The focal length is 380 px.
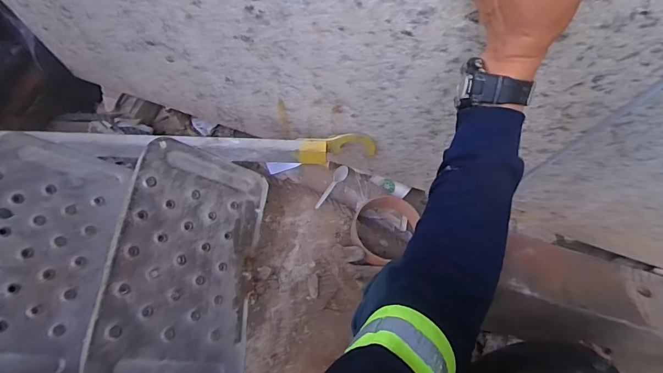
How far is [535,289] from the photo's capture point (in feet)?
2.348

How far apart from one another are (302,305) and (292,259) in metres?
0.104

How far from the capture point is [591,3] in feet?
1.154

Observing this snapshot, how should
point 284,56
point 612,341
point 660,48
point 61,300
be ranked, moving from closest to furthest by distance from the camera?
point 660,48
point 284,56
point 61,300
point 612,341

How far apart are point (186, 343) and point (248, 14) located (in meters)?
0.509

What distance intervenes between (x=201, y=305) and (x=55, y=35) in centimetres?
61.3

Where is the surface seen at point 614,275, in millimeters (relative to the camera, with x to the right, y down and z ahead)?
(592, 186, 785)

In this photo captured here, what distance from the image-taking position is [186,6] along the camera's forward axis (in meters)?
0.548

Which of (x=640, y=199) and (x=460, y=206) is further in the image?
(x=640, y=199)

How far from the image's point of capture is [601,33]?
1.238 ft

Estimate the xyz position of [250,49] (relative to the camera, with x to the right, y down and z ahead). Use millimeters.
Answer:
(-125, -214, 584)

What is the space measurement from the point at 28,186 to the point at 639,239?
113.8cm

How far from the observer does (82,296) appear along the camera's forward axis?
0.675 metres

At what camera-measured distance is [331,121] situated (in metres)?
0.710

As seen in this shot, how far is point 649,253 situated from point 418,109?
2.026 ft

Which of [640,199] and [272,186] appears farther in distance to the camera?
[272,186]

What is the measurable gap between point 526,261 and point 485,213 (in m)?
0.487

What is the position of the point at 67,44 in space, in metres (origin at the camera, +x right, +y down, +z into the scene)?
(-0.545, -0.292, 0.775)

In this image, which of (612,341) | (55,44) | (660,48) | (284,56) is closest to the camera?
(660,48)

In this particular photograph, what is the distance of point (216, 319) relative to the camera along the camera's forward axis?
0.654 meters

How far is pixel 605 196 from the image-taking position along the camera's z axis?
63.4 cm

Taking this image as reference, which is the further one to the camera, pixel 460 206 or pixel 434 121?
pixel 434 121

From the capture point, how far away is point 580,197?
0.666 m
